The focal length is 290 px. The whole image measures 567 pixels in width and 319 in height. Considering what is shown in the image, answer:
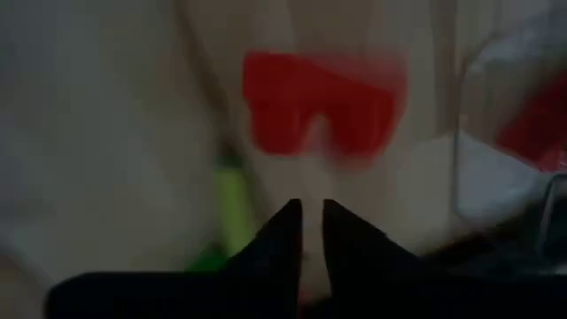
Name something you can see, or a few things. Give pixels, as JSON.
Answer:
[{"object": "red block", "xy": [323, 102]}]

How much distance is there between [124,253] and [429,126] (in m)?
0.212

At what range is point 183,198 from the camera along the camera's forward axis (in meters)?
0.170

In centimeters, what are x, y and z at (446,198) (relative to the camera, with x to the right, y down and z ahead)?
(12.6, 2.9, 22.5)

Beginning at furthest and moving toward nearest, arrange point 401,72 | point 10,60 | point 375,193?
point 375,193 → point 401,72 → point 10,60

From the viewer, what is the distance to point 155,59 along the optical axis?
0.134 metres

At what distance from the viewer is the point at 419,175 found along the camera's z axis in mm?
207

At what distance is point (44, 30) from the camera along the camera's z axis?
11.9 centimetres

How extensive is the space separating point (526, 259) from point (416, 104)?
20.3 cm

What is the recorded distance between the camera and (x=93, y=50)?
0.414 feet

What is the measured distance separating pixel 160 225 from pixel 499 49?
0.769 ft

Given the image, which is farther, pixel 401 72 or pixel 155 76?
pixel 401 72

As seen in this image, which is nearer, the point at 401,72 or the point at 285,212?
the point at 285,212

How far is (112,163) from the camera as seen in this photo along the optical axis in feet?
0.495

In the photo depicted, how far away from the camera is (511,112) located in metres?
0.201

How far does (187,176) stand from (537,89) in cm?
24.0

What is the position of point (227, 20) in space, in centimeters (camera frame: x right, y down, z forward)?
(-2.8, -6.5, 13.4)

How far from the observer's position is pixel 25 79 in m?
0.125
